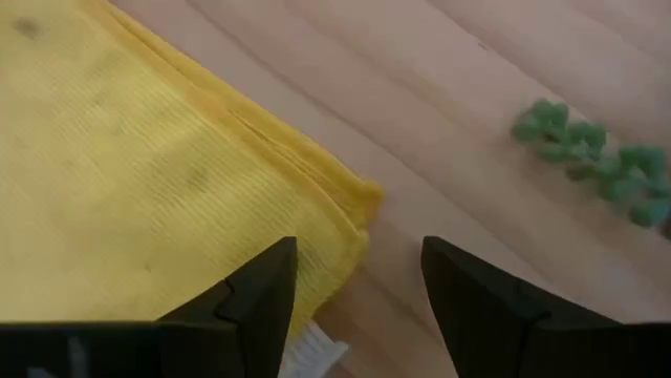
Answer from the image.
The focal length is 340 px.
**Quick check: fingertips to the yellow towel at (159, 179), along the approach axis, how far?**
Something like 2.2 centimetres.

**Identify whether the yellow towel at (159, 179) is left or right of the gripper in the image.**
Left, as far as I can tell.

